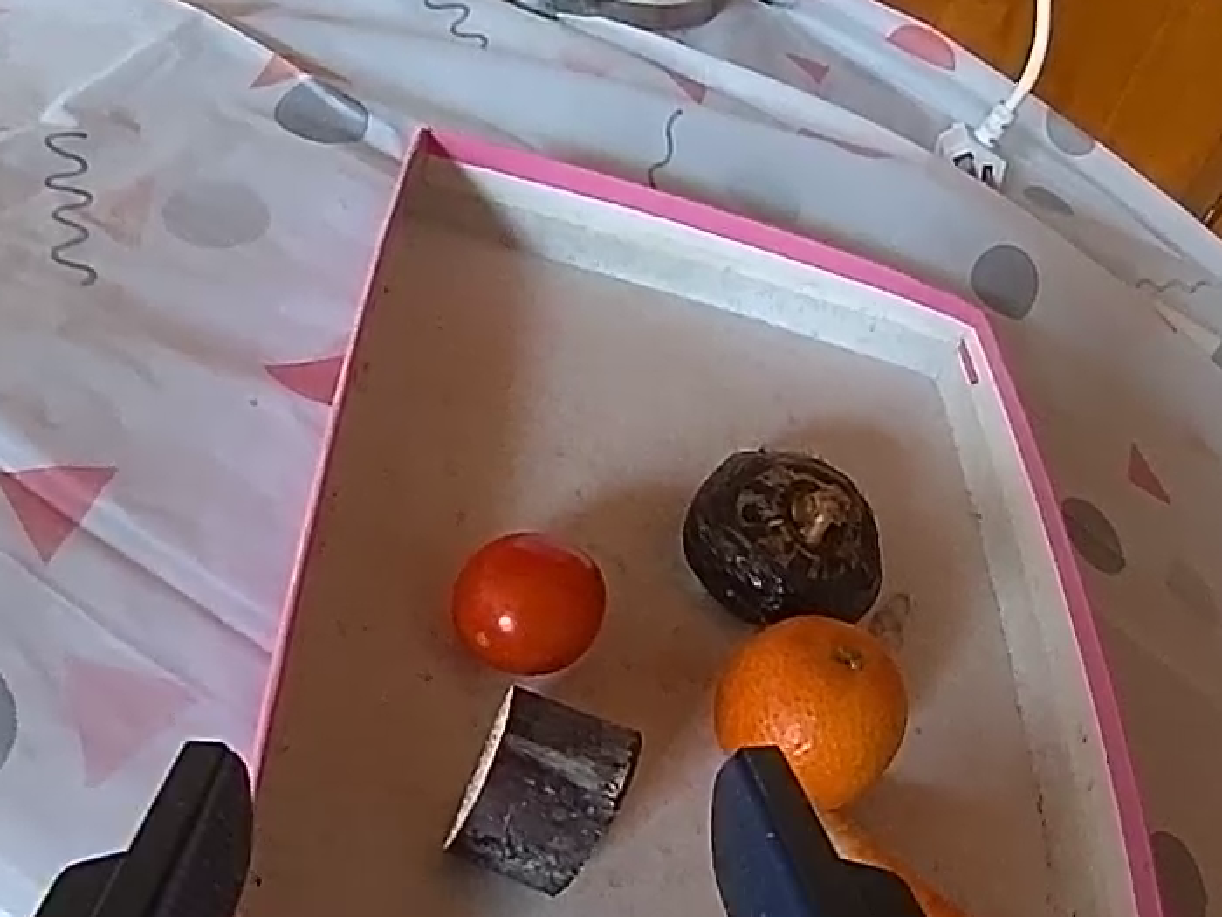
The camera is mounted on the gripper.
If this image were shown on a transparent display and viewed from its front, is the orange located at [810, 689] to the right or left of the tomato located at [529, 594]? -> right
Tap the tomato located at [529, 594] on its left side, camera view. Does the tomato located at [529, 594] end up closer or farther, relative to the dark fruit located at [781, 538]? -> closer
